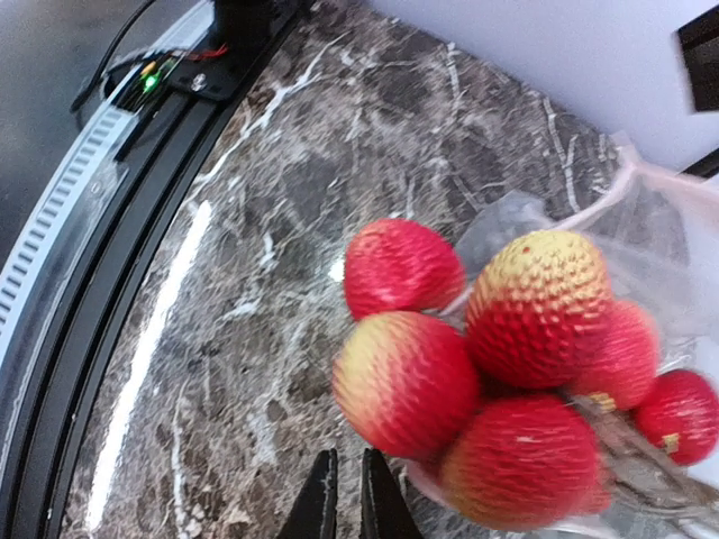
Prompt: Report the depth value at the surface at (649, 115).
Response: around 46.6 centimetres

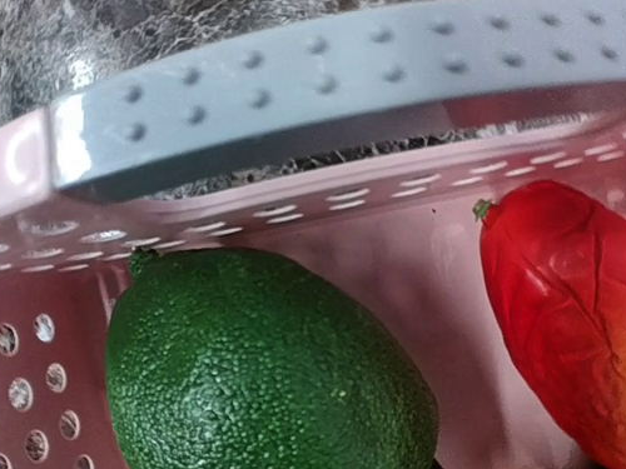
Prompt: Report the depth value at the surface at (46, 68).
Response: around 12.7 centimetres

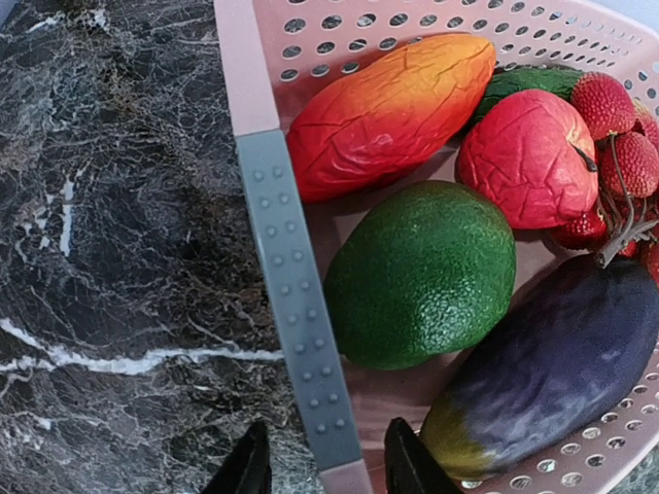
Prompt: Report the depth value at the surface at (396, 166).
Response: around 12.9 centimetres

